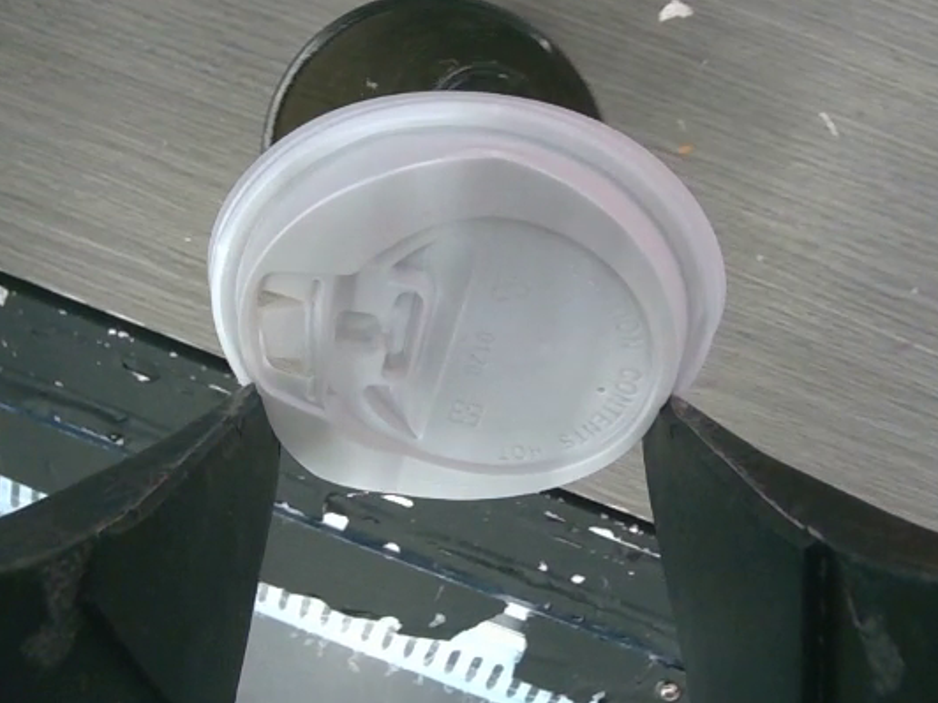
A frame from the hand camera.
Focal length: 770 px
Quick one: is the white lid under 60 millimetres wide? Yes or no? No
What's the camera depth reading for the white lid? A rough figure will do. 124 millimetres
